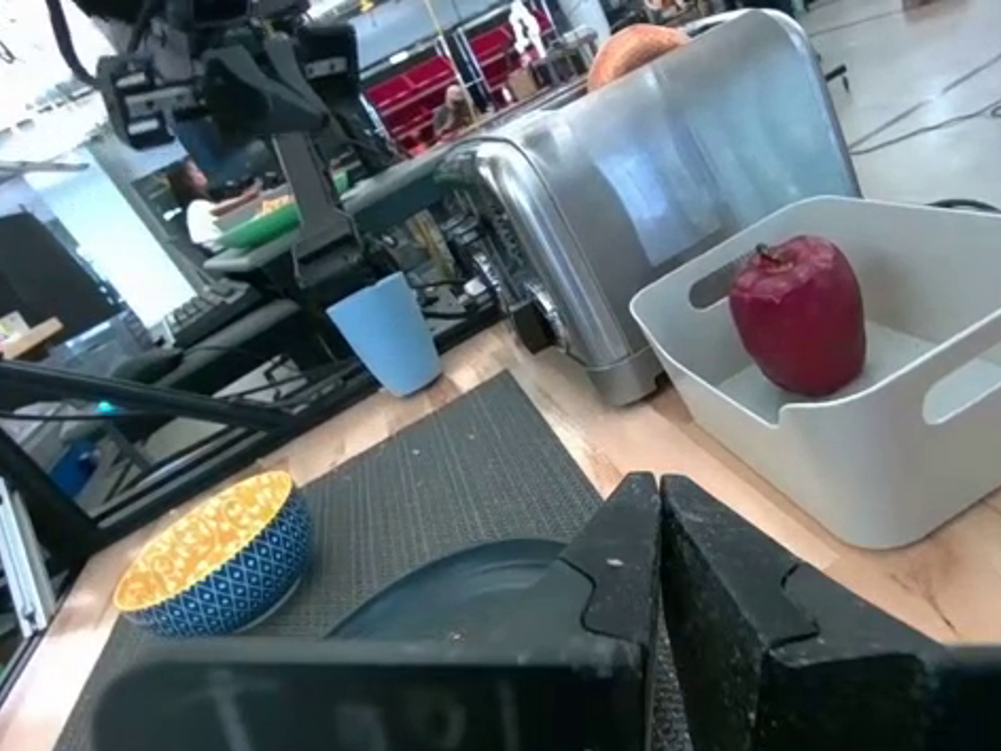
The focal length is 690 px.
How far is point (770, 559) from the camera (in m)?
0.075
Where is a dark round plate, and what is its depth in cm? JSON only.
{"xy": [450, 597], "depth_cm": 34.4}
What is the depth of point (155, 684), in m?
0.034
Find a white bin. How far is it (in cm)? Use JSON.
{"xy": [885, 455], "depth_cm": 24.3}
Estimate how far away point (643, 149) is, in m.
0.419
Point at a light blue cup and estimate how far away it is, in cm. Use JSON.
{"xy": [376, 317], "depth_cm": 64.2}
